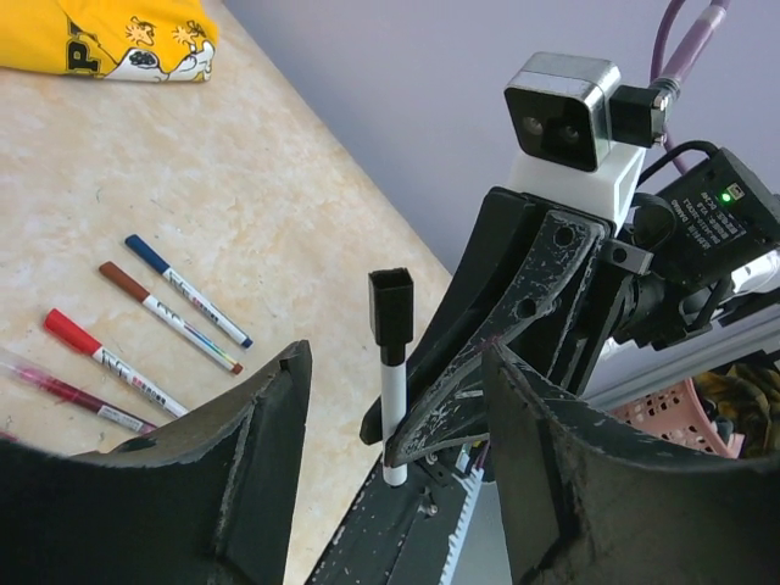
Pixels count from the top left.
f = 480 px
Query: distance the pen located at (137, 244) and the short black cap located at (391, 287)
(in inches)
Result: Around 13.7 in.
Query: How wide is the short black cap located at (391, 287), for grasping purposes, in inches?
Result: Around 0.5 in.
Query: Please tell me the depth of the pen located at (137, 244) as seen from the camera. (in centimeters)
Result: Around 41.2 cm.
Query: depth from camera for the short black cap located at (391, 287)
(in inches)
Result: Around 5.9 in.
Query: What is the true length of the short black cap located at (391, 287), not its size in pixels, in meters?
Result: Around 0.034 m.
